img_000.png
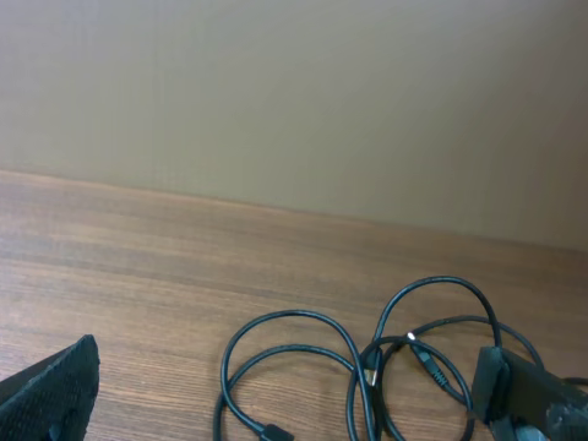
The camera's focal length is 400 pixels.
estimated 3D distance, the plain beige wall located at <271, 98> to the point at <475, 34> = 28.3 cm
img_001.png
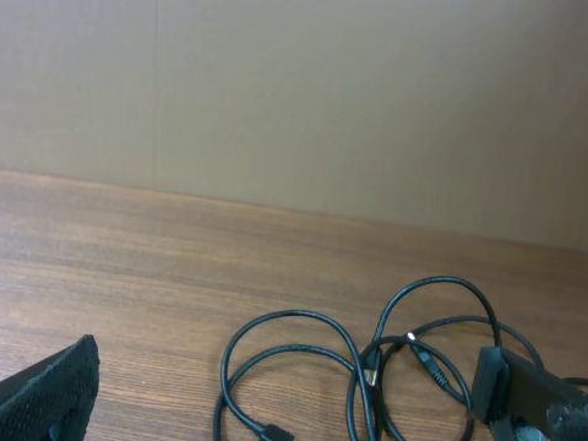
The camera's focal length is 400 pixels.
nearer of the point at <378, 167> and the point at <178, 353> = The point at <178, 353>
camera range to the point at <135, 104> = 57.9 cm
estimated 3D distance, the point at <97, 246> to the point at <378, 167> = 40.2 cm
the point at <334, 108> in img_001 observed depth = 56.8 cm
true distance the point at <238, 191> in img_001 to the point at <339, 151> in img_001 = 17.1 cm
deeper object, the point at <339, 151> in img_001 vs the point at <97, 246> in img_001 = The point at <339, 151> in img_001
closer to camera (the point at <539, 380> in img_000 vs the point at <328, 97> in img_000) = The point at <539, 380> in img_000
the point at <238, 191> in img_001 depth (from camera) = 63.1 cm
